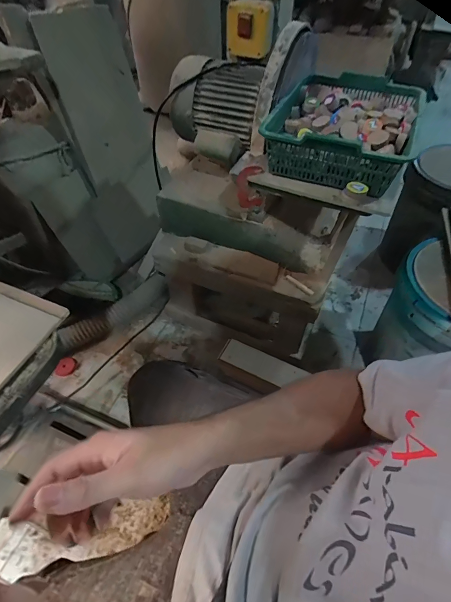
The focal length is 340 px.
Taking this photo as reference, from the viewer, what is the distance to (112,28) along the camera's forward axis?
1007 millimetres

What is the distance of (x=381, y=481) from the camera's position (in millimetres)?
275

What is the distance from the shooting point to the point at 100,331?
3.505 feet

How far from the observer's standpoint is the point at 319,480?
14.10 inches

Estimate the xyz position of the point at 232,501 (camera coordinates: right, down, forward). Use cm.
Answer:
(0.9, 24.3, 40.9)

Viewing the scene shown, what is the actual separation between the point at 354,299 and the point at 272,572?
1037mm

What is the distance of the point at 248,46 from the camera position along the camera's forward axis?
0.701 m

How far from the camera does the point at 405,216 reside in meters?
1.065

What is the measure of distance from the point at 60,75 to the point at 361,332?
52.19 inches

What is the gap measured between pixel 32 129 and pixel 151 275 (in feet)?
1.805

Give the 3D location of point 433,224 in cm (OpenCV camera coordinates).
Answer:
(67.4, -24.9, 109.2)

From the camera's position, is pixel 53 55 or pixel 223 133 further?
pixel 53 55

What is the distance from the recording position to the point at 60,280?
1198 mm

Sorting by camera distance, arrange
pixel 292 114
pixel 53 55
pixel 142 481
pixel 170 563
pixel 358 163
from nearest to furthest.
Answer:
1. pixel 142 481
2. pixel 170 563
3. pixel 358 163
4. pixel 292 114
5. pixel 53 55

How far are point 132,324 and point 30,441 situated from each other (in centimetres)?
42.4

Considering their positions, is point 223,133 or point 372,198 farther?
point 223,133

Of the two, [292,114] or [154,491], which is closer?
[154,491]

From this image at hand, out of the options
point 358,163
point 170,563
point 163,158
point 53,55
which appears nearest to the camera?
point 170,563

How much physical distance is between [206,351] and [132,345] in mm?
229

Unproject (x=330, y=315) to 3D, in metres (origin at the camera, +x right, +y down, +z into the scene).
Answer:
(0.363, 0.050, 1.167)

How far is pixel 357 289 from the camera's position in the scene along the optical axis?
1.238 metres

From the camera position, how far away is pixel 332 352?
103.9 cm

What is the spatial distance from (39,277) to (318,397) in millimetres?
1119
